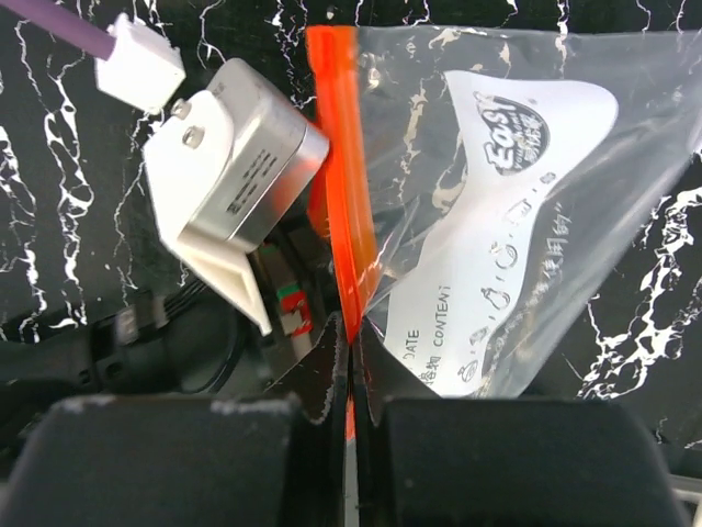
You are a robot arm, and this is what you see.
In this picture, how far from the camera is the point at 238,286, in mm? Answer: It's about 139 mm away.
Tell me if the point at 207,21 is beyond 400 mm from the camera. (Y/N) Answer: N.
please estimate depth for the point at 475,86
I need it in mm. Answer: Approximately 302 mm.
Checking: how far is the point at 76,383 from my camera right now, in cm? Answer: Close to 15.5 cm.
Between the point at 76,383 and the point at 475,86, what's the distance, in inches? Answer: Estimated: 11.5 in.
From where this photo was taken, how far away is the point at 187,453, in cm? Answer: About 3.1 cm.
